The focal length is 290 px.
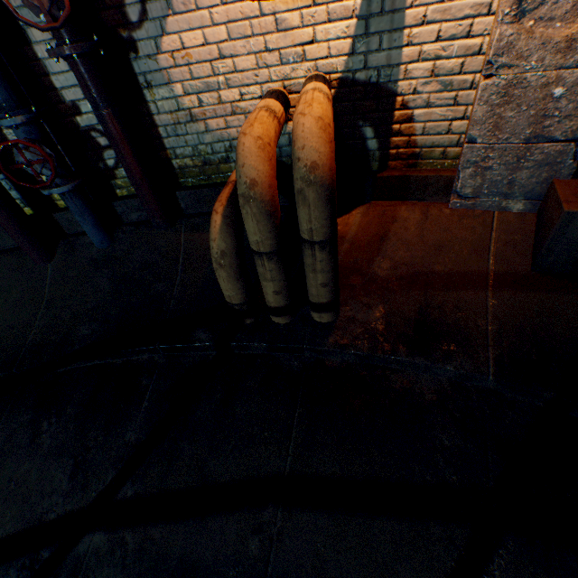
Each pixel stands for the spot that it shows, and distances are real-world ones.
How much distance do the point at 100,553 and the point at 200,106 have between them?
9.65 ft

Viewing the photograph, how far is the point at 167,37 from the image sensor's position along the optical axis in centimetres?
207

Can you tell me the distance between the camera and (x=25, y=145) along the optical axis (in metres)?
2.12

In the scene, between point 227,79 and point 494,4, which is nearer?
point 494,4

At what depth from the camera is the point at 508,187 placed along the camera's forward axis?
2082 mm

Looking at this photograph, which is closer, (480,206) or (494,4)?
(494,4)

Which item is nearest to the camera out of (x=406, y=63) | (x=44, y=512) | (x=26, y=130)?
(x=44, y=512)

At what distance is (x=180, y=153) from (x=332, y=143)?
1772mm

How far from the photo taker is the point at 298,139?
142 centimetres

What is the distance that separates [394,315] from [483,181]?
119 centimetres

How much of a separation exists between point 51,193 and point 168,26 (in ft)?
5.12

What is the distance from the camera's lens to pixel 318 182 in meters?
1.42

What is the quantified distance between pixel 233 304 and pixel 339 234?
112 cm

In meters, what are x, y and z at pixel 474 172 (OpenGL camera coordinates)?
(1.35, 0.84, -2.10)

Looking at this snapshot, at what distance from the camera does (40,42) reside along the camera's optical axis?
2.09 m

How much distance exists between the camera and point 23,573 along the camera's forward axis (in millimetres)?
1390

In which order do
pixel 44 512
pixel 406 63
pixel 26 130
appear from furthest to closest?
pixel 26 130 → pixel 406 63 → pixel 44 512

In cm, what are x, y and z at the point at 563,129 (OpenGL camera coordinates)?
(168, 97, -177)

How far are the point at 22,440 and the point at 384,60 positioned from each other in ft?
11.5

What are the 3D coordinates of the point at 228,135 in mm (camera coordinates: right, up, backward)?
(-520, 1325, -2502)

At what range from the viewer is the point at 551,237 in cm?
182

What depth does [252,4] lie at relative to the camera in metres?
1.91

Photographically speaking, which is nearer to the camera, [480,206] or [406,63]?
[406,63]
